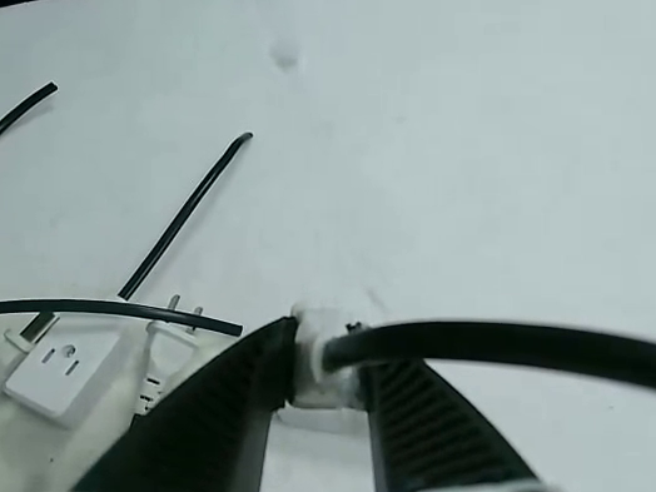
### Is the white plug at x=322, y=387 nearer the camera than point x=53, y=445, or is it the reverse?
the white plug at x=322, y=387

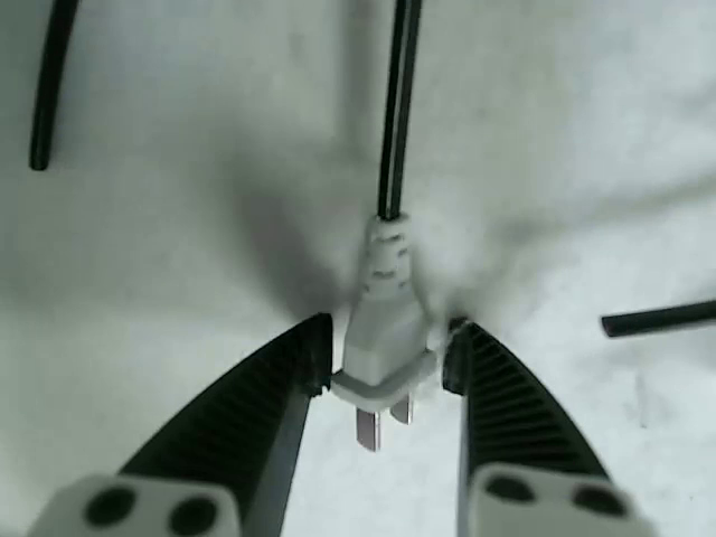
### Is the white two-prong plug at x=385, y=324 nearer the camera than point x=689, y=445, or is it the reverse?
the white two-prong plug at x=385, y=324

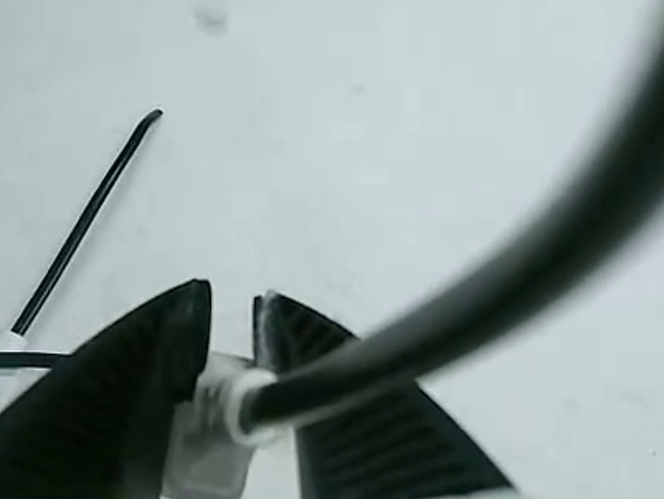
### Is the white two-prong plug at x=220, y=403 nearer the camera than point x=126, y=35, or is it the reverse?
the white two-prong plug at x=220, y=403

